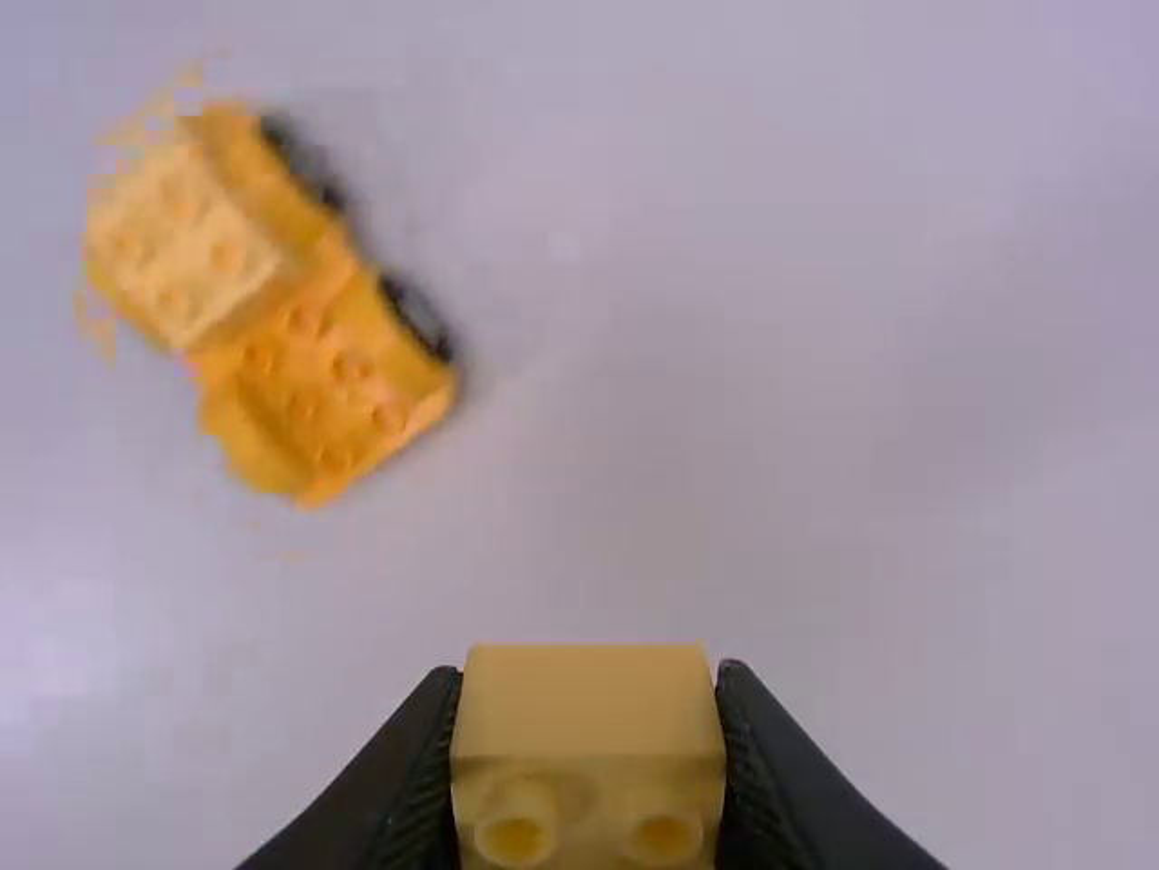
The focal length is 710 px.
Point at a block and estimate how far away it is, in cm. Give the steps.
Location: (585, 747)
Opposite edges: (451, 757), (723, 757)
Size in pixels = 723 - 451 = 272 px
Real size ≈ 3.0 cm
Distance = focal length × real size / size in pixels = 710 × 3.0 / 272 = 7.8 cm
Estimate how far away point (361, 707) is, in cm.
21.9
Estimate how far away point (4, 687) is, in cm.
22.2
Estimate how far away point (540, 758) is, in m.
0.078
